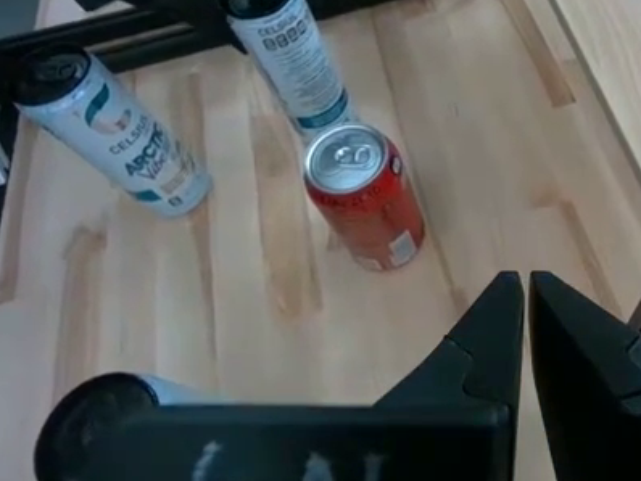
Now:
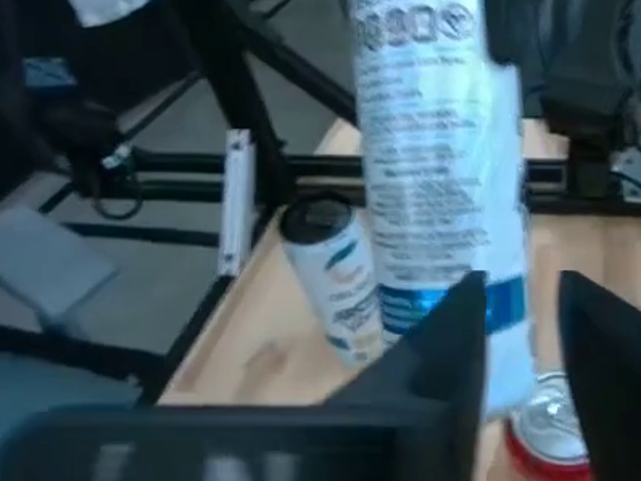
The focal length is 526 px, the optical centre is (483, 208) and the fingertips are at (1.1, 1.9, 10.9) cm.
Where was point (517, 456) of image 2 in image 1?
[317, 198]
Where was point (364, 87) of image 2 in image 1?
out of view
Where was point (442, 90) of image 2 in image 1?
out of view
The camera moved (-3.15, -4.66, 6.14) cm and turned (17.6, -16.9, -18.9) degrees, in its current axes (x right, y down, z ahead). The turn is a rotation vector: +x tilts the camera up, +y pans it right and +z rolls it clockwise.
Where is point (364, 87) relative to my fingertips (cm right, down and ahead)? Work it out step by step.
In image 1: out of view, so can't triangulate
Depth: about 17.3 cm
Right of the camera = (x - centre x) * depth / focal length = (364 - 483) * 17.3 / 526 = -3.9 cm
Down from the camera = (y - centre y) * depth / focal length = (87 - 208) * 17.3 / 526 = -4.0 cm
From the fingertips = (right, down, depth) - fingertips = (-3.9, -4.0, 17.3) - (1.1, 1.9, 10.9) = (-5.0, -5.9, 6.4) cm
Would the fingertips close on that exact spot? no
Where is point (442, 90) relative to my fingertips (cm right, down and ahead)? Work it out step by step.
In image 1: out of view, so can't triangulate
Depth: about 16.2 cm
Right of the camera = (x - centre x) * depth / focal length = (442 - 483) * 16.2 / 526 = -1.3 cm
Down from the camera = (y - centre y) * depth / focal length = (90 - 208) * 16.2 / 526 = -3.6 cm
From the fingertips = (right, down, depth) - fingertips = (-1.3, -3.6, 16.2) - (1.1, 1.9, 10.9) = (-2.4, -5.5, 5.3) cm
Would the fingertips close on that exact spot? no
